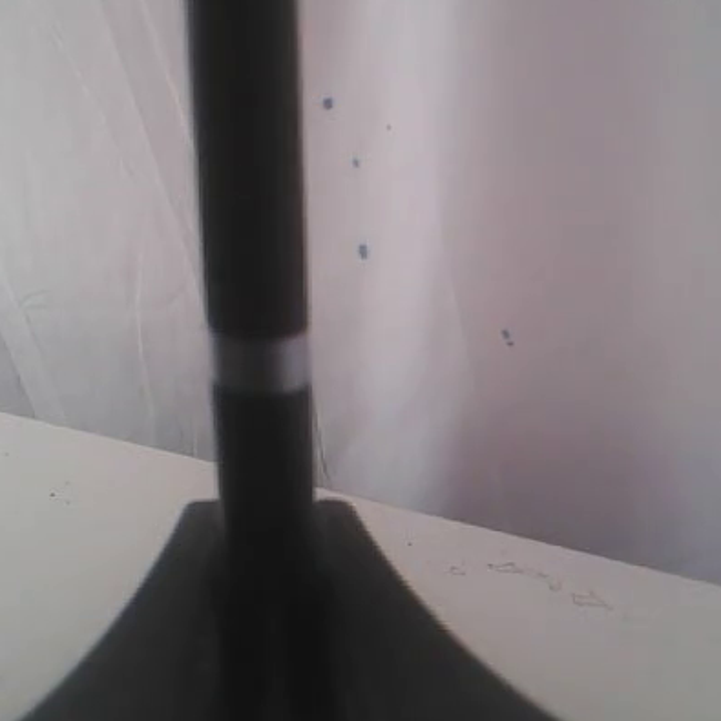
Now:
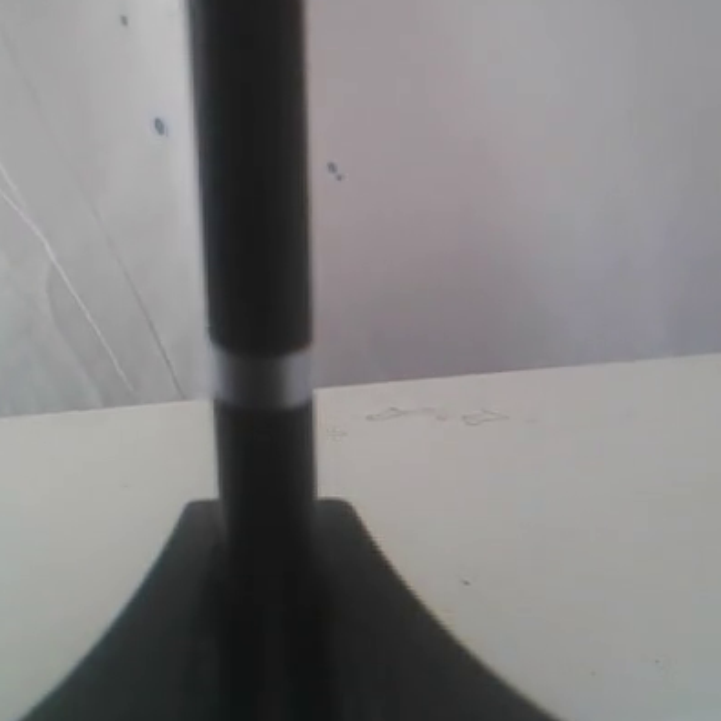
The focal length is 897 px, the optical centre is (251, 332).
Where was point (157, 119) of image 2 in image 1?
[363, 245]
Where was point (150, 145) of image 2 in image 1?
[353, 264]
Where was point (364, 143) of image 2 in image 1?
[541, 318]
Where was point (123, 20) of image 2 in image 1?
[355, 163]
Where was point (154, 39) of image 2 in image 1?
[378, 184]
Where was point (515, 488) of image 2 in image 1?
[599, 679]
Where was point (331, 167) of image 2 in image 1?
[504, 333]
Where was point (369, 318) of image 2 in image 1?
[511, 459]
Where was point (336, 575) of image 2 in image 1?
on the gripper
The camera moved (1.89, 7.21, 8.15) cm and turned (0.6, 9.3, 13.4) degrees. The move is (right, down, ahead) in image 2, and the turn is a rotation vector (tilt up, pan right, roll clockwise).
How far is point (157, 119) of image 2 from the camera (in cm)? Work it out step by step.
Match in image 1: (363, 245)
Lens distortion: small
Without the rotation = (363, 245) rotated by (-0.6, -9.3, -13.4) degrees = (196, 248)
Parallax in y = 248 − 119 = 129 px
Pixels from centre = 248 − 332 = -84 px
Depth = (focal length × move down − pixels from centre × move ahead) / parallax = (897 × 7.21 − (-84) × 8.15) / 129 = (6467.37 − (-684.6)) / 129 = 7151.97 / 129 = 55.4 cm
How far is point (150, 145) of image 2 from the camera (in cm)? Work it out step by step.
Match in image 1: (353, 264)
Lens distortion: small
Without the rotation = (353, 264) rotated by (-0.6, -9.3, -13.4) degrees = (191, 269)
Parallax in y = 269 − 145 = 124 px
Pixels from centre = 269 − 332 = -63 px
Depth = (focal length × move down − pixels from centre × move ahead) / parallax = (897 × 7.21 − (-63) × 8.15) / 124 = (6467.37 − (-513.45)) / 124 = 6980.82 / 124 = 56.3 cm
